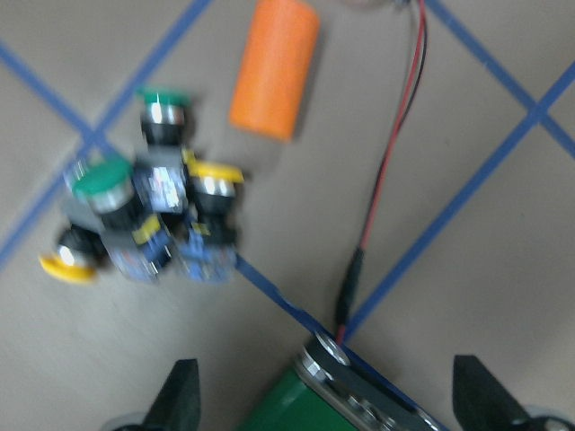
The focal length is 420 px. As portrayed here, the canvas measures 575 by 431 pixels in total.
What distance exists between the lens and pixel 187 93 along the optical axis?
31.1 centimetres

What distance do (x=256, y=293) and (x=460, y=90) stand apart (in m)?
0.221

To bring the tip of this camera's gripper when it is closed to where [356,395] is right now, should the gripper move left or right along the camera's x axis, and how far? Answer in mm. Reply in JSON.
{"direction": "right", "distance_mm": 30}

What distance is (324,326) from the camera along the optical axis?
32.9 cm

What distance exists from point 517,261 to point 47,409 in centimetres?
39.0

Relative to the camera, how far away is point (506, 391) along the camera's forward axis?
118 mm

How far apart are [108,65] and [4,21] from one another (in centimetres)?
7.9

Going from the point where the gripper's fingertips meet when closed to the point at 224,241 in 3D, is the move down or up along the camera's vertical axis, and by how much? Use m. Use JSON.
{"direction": "up", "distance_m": 0.041}

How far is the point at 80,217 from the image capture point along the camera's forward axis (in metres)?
0.285

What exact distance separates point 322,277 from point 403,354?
0.092 m

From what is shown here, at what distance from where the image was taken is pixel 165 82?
1.013 ft

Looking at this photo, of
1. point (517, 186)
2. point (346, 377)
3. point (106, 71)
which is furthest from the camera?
point (517, 186)

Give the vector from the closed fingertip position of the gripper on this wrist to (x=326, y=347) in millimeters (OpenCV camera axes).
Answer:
(10, 24, 98)

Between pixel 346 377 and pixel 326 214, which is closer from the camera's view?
pixel 346 377

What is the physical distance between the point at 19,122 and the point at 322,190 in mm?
230

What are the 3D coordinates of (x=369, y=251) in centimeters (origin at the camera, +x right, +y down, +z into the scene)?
(6.2, 2.7, 32.5)

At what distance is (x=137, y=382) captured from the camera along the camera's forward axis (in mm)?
327

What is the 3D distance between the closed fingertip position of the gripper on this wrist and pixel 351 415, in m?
0.124

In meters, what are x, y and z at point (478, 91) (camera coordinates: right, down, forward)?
(0.144, -0.096, 0.318)

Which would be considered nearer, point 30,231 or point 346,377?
point 346,377

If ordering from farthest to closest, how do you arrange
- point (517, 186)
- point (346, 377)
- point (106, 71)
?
point (517, 186) → point (106, 71) → point (346, 377)

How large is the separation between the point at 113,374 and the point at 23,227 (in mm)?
132

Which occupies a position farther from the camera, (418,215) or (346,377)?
(418,215)

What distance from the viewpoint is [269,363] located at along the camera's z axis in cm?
32.8

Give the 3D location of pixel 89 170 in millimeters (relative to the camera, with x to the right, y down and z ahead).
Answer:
(-128, -30, 265)

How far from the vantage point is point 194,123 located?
314mm

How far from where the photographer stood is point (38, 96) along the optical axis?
11.97 inches
